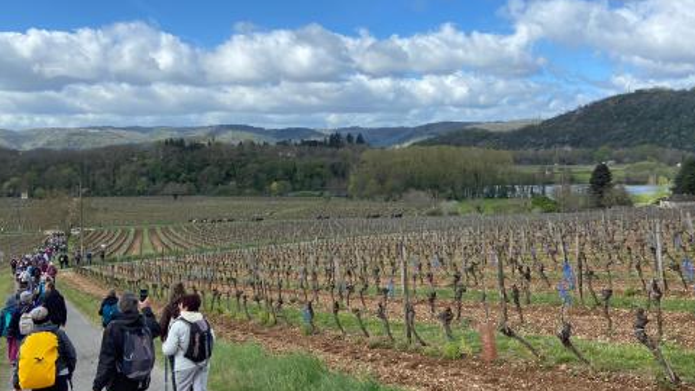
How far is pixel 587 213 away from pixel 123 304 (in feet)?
187

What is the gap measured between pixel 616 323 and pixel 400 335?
4618mm

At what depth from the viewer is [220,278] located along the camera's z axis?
122ft

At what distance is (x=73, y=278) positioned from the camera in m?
45.3

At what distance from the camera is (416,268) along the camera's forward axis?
124 ft

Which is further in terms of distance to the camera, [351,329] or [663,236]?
[663,236]

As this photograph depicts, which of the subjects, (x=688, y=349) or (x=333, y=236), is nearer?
(x=688, y=349)

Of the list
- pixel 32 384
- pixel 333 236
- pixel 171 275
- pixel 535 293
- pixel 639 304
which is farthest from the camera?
pixel 333 236

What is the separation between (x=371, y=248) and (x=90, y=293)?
1878 cm

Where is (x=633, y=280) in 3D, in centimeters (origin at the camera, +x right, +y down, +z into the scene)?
(950, 282, 2436)

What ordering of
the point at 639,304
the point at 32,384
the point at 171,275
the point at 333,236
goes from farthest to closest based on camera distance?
the point at 333,236 > the point at 171,275 > the point at 639,304 > the point at 32,384

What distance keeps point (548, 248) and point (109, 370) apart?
1111 inches

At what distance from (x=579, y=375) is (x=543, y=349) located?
1.85m

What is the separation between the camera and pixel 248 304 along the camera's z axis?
26770mm

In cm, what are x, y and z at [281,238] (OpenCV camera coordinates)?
(-606, 394, 6843)

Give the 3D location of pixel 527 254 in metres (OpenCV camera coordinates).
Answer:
(8.92, 2.90, 36.39)

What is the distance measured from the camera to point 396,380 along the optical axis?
11837 millimetres

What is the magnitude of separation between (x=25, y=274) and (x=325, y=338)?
11.4 m

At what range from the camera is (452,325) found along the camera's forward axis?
17536mm

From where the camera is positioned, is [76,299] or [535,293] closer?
[535,293]

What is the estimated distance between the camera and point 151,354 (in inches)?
316

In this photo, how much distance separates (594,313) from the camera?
17.6m

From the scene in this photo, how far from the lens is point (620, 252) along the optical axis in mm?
32531
